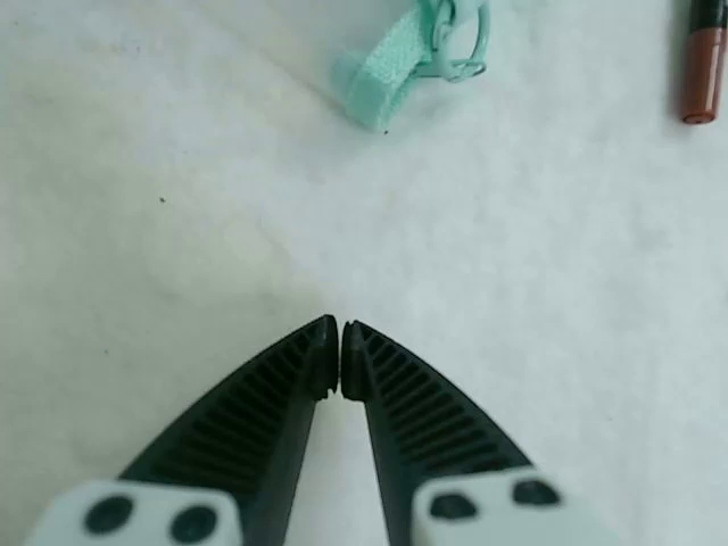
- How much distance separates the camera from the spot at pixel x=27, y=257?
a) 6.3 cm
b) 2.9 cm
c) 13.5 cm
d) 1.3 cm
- c
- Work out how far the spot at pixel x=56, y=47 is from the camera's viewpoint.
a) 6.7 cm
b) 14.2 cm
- b
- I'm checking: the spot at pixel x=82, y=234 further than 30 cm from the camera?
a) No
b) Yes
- a
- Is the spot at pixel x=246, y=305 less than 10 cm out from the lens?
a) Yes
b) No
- b
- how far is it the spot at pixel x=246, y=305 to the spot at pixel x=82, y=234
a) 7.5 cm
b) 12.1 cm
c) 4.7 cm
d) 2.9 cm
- c
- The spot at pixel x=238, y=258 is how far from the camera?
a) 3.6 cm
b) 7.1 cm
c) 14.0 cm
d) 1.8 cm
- c
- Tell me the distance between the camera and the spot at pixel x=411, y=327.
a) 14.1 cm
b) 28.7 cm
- a
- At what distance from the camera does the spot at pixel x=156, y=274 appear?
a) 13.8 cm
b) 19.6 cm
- a
